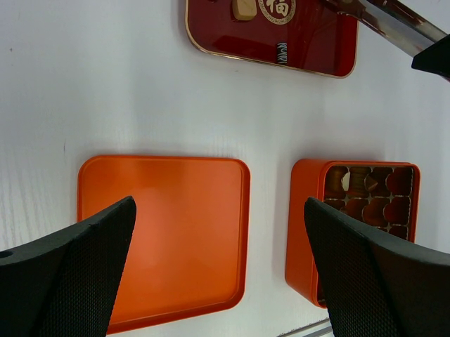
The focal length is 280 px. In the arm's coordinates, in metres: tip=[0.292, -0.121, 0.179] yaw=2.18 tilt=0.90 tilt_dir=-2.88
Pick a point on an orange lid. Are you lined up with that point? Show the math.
Orange lid: pixel (185, 269)
Where the gripper would land if lowered vertically: (161, 180)
Offset right in the image ≈ 0.028 m
Offset up in the image ≈ -0.105 m
Image right, in the arm's axes = (cos(yaw), sin(yaw)) = (cos(2.18), sin(2.18)) = (-0.572, 0.820)
Image up, in the arm's axes = (-sin(yaw), cos(yaw)) = (-0.820, -0.572)
Move = offset right * image right + offset up * image up = 0.028 * (-0.572, 0.820) + (-0.105) * (-0.820, -0.572) = (0.070, 0.083) m
Goal = tip + move = (0.292, -0.121) + (0.070, 0.083) = (0.362, -0.038) m
Length of the move = sqrt(0.070^2 + 0.083^2) = 0.109 m
Lined up (within 0.02 m)? 0.109 >= 0.02, so no
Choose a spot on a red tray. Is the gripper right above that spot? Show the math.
Red tray: pixel (320, 38)
Where the gripper would land if lowered vertically: (161, 180)
Offset right in the image ≈ 0.213 m
Offset up in the image ≈ 0.186 m
Image right, in the arm's axes = (cos(yaw), sin(yaw)) = (cos(2.18), sin(2.18)) = (-0.572, 0.820)
Image up, in the arm's axes = (-sin(yaw), cos(yaw)) = (-0.820, -0.572)
Move = offset right * image right + offset up * image up = 0.213 * (-0.572, 0.820) + 0.186 * (-0.820, -0.572) = (-0.274, 0.068) m
Goal = tip + move = (0.292, -0.121) + (-0.274, 0.068) = (0.018, -0.053) m
Length of the move = sqrt((-0.274)^2 + 0.068^2) = 0.282 m
Lined up (within 0.02 m)? 0.282 >= 0.02, so no
